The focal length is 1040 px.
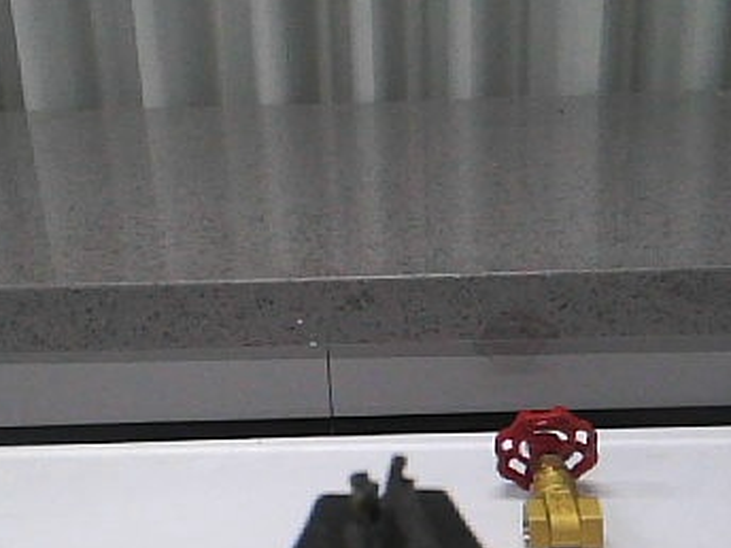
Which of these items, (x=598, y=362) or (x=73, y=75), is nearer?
(x=598, y=362)

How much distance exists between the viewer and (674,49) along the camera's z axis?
3.685ft

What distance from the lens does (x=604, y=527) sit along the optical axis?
49.9 centimetres

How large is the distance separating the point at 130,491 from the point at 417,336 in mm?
177

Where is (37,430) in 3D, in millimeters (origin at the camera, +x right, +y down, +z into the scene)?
(-193, 92, 613)

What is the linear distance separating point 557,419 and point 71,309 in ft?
0.896

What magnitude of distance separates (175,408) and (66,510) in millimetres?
92

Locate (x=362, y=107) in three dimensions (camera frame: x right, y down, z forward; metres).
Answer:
(-0.003, -0.181, 1.141)

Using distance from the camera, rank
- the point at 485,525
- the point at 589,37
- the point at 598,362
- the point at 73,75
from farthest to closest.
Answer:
the point at 73,75
the point at 589,37
the point at 598,362
the point at 485,525

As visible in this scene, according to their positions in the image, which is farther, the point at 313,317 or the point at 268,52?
the point at 268,52

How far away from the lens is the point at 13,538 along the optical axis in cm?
51.3

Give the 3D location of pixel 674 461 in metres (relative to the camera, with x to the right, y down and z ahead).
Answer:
(0.167, 0.101, 0.557)

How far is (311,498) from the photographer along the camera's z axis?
0.540 m

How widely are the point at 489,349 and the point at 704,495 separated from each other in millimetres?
138

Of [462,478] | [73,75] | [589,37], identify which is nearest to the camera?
[462,478]

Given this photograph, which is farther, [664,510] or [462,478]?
[462,478]

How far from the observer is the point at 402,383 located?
0.595m

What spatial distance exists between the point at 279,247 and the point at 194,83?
0.595 meters

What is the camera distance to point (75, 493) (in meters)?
0.554

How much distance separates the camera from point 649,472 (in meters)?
0.546

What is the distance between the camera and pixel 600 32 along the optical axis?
43.18 inches

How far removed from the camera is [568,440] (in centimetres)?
51.8

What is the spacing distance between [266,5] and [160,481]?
65.9 centimetres
